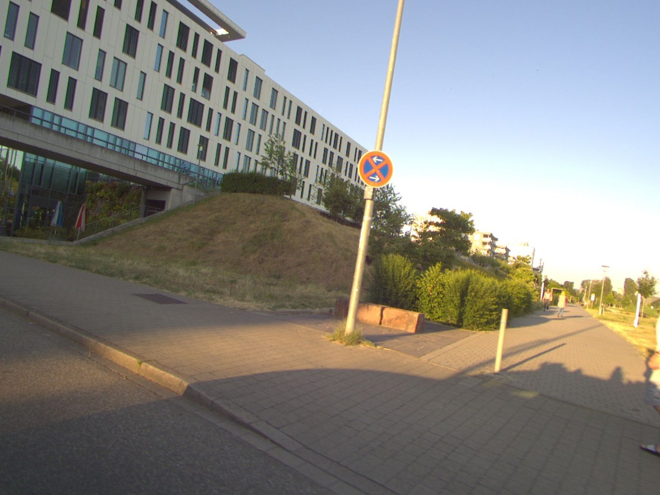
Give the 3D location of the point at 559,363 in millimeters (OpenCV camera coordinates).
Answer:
(4218, 2050, 7170)

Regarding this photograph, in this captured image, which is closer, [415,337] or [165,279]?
[415,337]

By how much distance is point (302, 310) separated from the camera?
9836 mm

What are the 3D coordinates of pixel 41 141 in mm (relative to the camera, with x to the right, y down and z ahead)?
(-17018, -6009, 25414)

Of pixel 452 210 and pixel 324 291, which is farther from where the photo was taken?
pixel 452 210

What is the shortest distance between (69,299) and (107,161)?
80.6ft

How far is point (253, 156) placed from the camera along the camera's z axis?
56.6 m

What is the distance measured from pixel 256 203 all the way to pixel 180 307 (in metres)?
21.8

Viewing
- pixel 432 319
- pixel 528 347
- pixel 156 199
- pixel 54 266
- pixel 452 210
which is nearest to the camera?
pixel 528 347

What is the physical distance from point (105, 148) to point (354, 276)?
20.4 m

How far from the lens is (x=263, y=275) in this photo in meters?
18.6

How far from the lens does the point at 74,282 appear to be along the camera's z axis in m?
9.54

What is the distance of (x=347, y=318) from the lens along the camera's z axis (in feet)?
30.9

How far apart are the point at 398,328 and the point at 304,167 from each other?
5975 centimetres

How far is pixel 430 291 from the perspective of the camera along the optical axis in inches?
447

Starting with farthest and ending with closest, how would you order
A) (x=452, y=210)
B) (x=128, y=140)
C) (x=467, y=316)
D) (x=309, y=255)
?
1. (x=452, y=210)
2. (x=128, y=140)
3. (x=309, y=255)
4. (x=467, y=316)

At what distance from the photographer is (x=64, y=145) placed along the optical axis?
26.5m

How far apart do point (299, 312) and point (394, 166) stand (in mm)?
4156

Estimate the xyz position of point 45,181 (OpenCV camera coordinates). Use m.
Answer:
(-28.48, -6.36, 43.05)

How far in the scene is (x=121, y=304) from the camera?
753 cm

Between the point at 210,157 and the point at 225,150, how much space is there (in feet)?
8.58

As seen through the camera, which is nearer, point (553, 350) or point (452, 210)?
point (553, 350)

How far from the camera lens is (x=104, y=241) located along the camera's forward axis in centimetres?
2460
